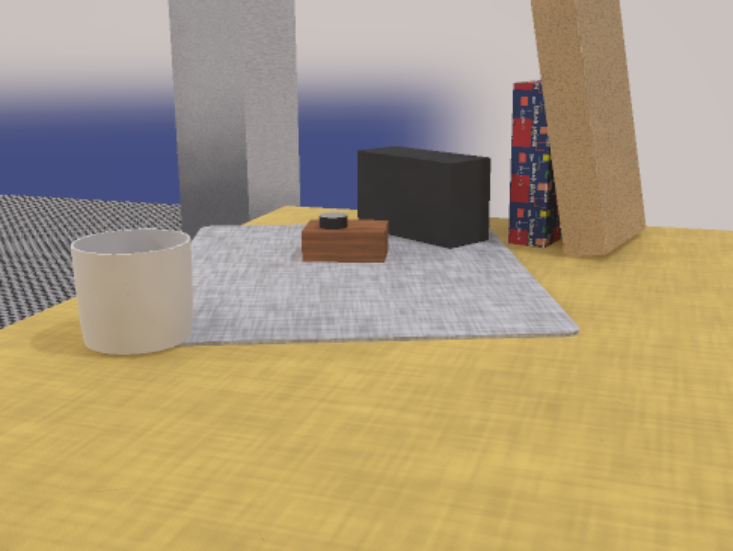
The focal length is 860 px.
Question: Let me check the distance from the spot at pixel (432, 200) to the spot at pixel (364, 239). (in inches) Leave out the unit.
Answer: 4

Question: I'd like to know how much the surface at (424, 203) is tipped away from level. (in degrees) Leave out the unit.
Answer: 90

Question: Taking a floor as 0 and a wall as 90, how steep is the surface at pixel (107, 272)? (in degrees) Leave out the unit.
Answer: 90

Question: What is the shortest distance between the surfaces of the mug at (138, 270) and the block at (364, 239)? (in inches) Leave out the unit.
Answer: 7

